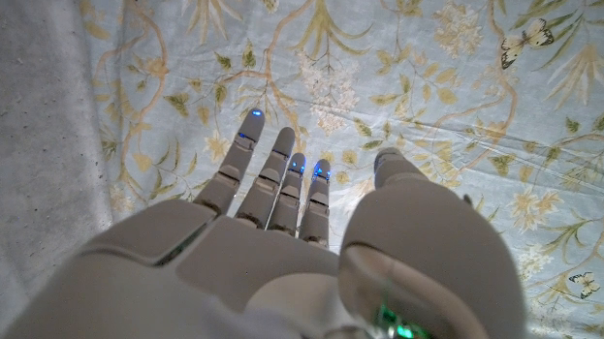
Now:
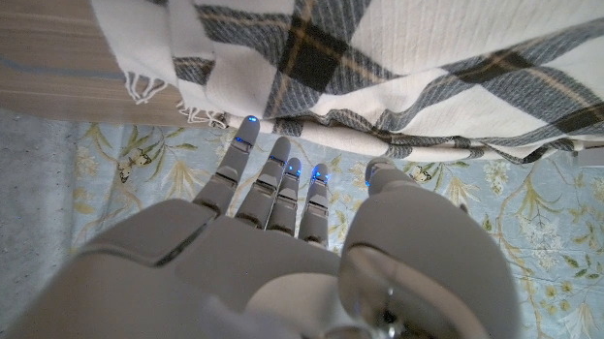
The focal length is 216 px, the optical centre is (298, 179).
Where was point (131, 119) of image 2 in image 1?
out of view
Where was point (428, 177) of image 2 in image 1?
[548, 40]
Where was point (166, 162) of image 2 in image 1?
out of view
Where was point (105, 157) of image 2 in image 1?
out of view
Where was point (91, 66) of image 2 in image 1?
out of view
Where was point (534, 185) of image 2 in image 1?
out of view
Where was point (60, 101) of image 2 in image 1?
out of view
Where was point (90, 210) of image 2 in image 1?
[104, 35]
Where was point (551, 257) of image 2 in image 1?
out of view
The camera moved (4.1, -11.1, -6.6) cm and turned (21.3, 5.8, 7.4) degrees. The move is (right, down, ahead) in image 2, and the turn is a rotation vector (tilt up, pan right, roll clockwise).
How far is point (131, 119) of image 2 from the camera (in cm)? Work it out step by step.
In image 1: out of view, so can't triangulate
Depth ≈ 45.0 cm
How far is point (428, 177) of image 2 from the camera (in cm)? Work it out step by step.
In image 1: (548, 40)
Lens distortion: small, but non-square pixels can throw off triangulation
Depth ≈ 54.9 cm
